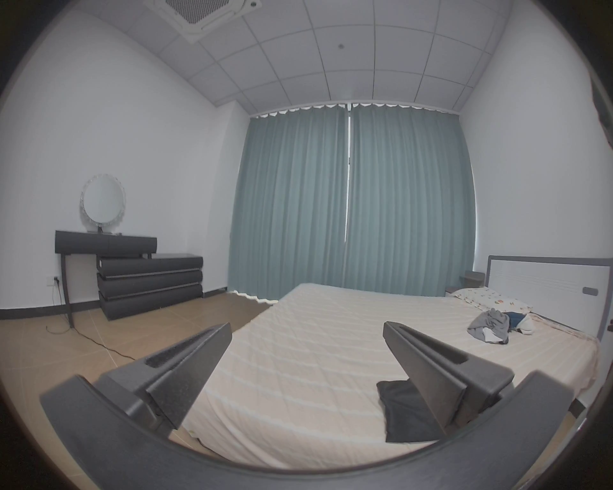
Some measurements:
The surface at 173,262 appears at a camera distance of 152 centimeters.
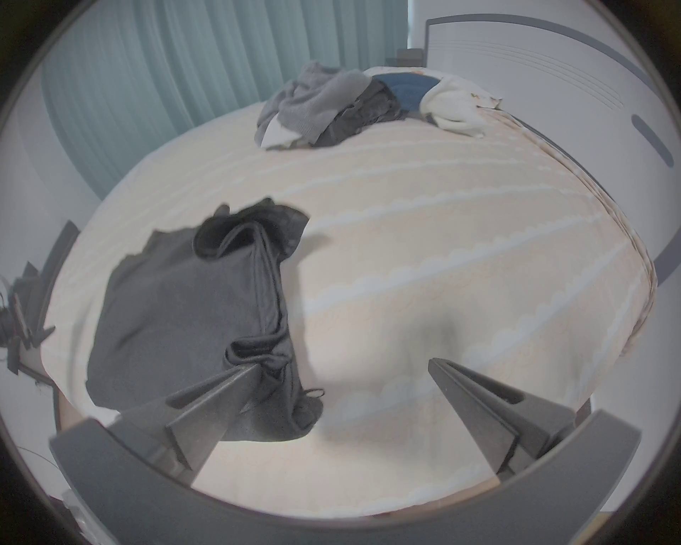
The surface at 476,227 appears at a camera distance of 16 centimeters.
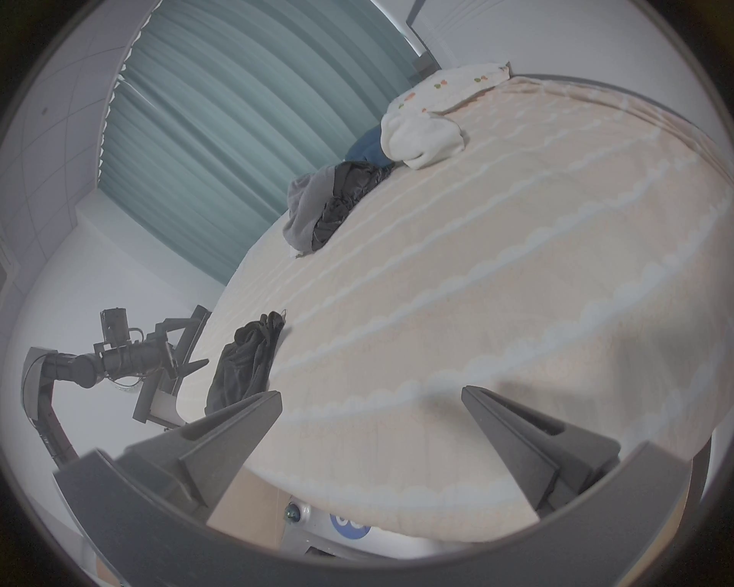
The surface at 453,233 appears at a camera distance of 20 centimeters.
